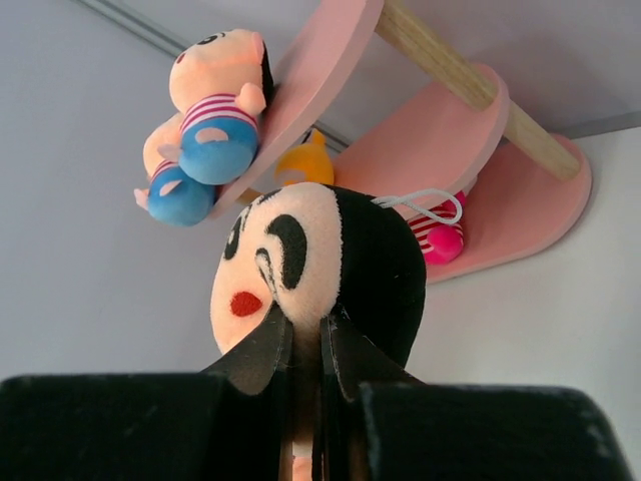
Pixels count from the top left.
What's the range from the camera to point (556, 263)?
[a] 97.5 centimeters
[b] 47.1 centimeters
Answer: [b] 47.1 centimeters
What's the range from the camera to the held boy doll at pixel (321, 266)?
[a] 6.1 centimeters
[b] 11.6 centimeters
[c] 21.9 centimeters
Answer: [b] 11.6 centimeters
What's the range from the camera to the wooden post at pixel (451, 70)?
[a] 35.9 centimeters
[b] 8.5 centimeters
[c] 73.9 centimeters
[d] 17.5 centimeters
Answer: [a] 35.9 centimeters
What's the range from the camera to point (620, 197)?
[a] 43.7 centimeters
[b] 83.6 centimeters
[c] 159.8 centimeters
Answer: [a] 43.7 centimeters
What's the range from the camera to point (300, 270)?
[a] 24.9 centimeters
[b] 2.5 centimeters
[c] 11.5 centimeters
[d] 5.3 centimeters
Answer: [c] 11.5 centimeters
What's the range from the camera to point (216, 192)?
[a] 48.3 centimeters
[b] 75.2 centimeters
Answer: [a] 48.3 centimeters
